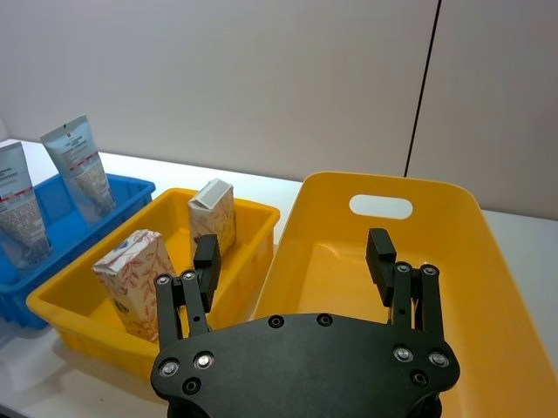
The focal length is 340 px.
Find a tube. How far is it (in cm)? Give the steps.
Location: (78, 161)
Edges: (64, 181), (101, 162)
Span in the image = √((101 − 64)² + (181 − 162)²) = 42 px
Actual span ≈ 5.4 cm
Distance = focal length × actual span / span in the image = 340 × 5.4 / 42 = 43.7 cm
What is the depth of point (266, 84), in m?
0.594
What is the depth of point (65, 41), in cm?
67.5
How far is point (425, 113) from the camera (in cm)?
53.4
